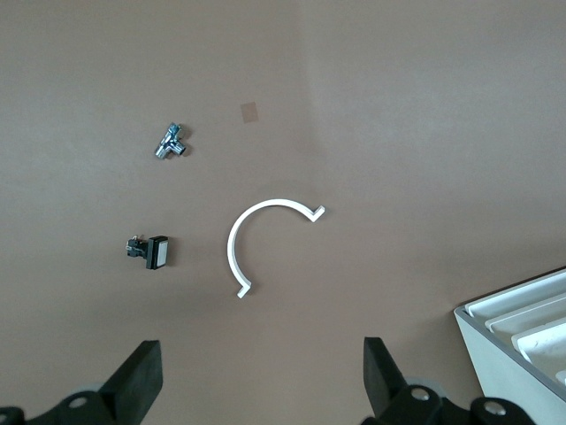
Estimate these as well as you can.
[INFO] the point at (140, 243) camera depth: 55.2 centimeters.
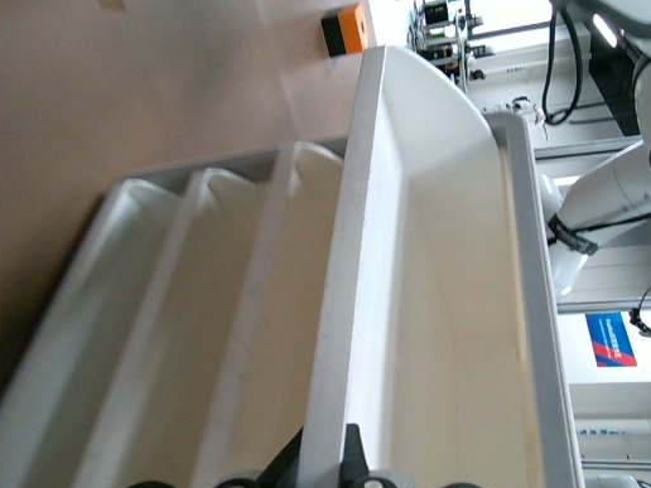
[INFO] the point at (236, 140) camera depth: 55.8 centimeters.
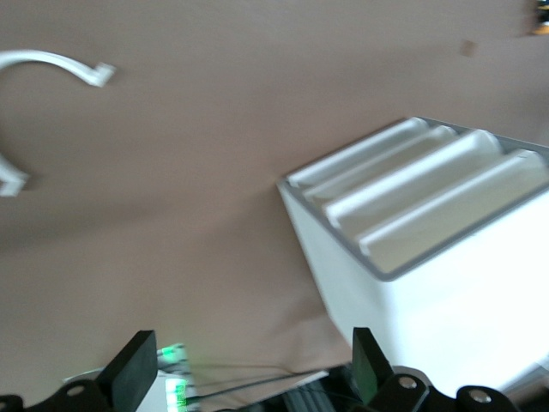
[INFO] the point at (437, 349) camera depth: 38.6 centimeters.
